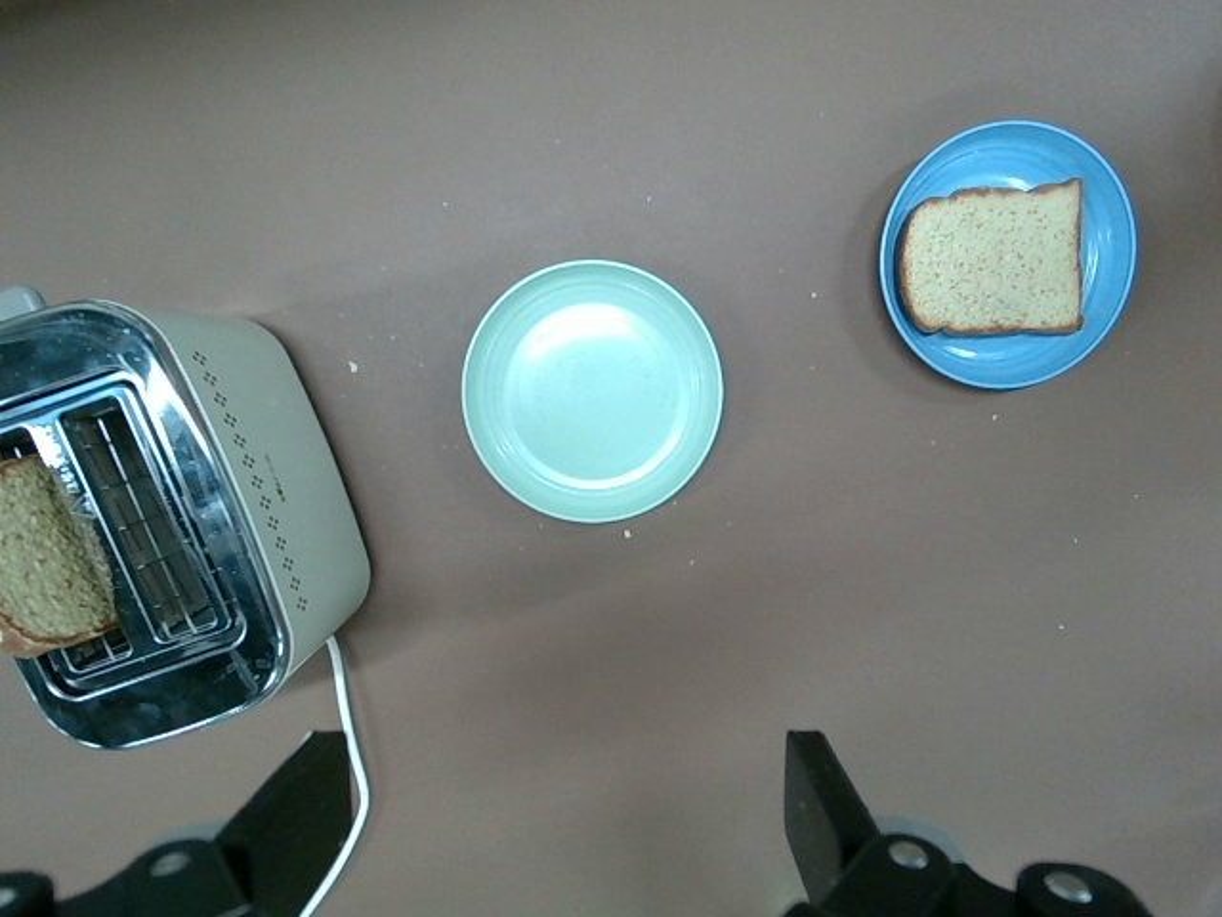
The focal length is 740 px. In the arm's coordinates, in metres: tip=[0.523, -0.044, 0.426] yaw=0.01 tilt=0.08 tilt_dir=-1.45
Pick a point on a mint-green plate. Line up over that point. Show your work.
Mint-green plate: at (592, 373)
Going straight down, the gripper lands at: (599, 457)
Offset right in the image ≈ -0.004 m
Offset up in the image ≈ 0.066 m
Image right, in the arm's axes = (cos(yaw), sin(yaw)) = (cos(0.01), sin(0.01)) = (1.000, 0.010)
Image up, in the arm's axes = (-sin(yaw), cos(yaw)) = (-0.010, 1.000)
Move = offset right × image right + offset up × image up = -0.004 × (1.000, 0.010) + 0.066 × (-0.010, 1.000) = (-0.005, 0.066) m
Goal = tip + move = (0.523, -0.044) + (-0.005, 0.066) = (0.518, 0.022) m
Length of the move = √((-0.005)² + 0.066²) = 0.066 m
Lined up before the move (within 0.02 m)? 0.066 ≥ 0.02, so no
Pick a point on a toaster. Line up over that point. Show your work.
Toaster: at (176, 428)
Going straight down, the gripper lands at: (599, 457)
Offset right in the image ≈ -0.229 m
Offset up in the image ≈ 0.047 m
Image right, in the arm's axes = (cos(yaw), sin(yaw)) = (cos(0.01), sin(0.01)) = (1.000, 0.010)
Image up, in the arm's axes = (-sin(yaw), cos(yaw)) = (-0.010, 1.000)
Move = offset right × image right + offset up × image up = -0.229 × (1.000, 0.010) + 0.047 × (-0.010, 1.000) = (-0.229, 0.045) m
Goal = tip + move = (0.523, -0.044) + (-0.229, 0.045) = (0.294, 0.001) m
Length of the move = √((-0.229)² + 0.045²) = 0.233 m
Lined up before the move (within 0.02 m)? 0.233 ≥ 0.02, so no
